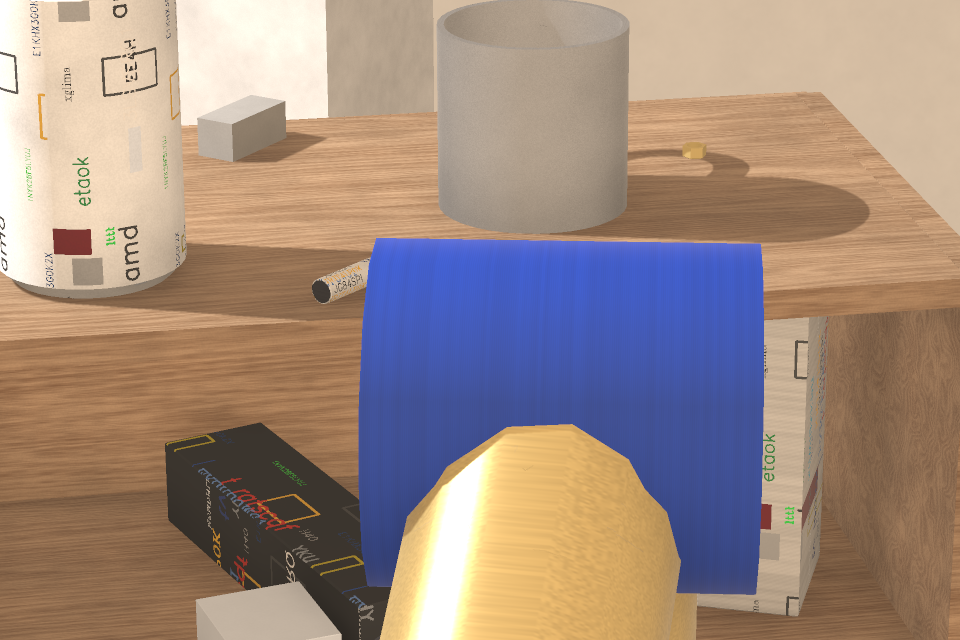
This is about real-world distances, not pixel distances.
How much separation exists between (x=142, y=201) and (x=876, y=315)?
354 millimetres

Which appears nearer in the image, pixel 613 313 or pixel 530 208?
pixel 613 313

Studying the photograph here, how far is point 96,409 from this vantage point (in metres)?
1.481

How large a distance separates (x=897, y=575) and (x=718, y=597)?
8.1 centimetres

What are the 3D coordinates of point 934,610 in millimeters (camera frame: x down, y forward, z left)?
(125, 1316, -196)

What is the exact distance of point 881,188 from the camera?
4.428 feet

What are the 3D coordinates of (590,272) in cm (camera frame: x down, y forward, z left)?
(-1.3, 84.7, -3.1)

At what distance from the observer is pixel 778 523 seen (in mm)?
1354

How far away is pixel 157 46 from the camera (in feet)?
3.938

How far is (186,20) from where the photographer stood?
3.110m

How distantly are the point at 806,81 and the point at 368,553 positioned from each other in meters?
3.611

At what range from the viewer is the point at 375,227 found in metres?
1.304

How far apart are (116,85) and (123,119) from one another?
0.014 meters

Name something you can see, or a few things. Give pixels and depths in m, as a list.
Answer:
- nut (694,150): 1.389 m
- box (274,521): 1.367 m

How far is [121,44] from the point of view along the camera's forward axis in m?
1.187

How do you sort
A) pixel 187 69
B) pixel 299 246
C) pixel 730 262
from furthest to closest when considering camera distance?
pixel 187 69 > pixel 299 246 > pixel 730 262

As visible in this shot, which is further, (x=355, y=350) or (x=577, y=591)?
(x=355, y=350)

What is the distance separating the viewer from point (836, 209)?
1323 mm
